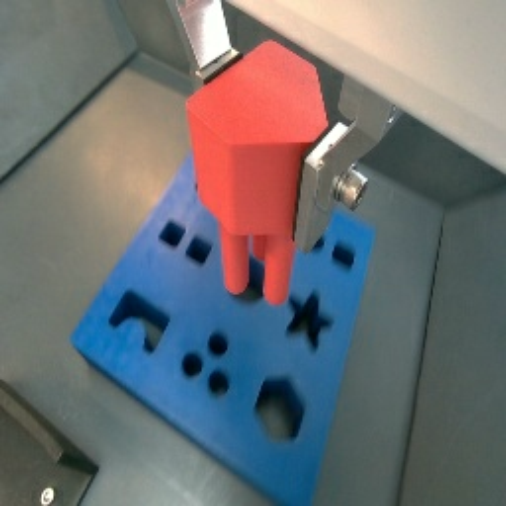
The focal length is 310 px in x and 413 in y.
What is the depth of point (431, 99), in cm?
6.8
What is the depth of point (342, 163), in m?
0.10
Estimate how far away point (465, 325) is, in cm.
30.6
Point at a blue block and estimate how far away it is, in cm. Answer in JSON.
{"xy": [252, 382], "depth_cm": 26.7}
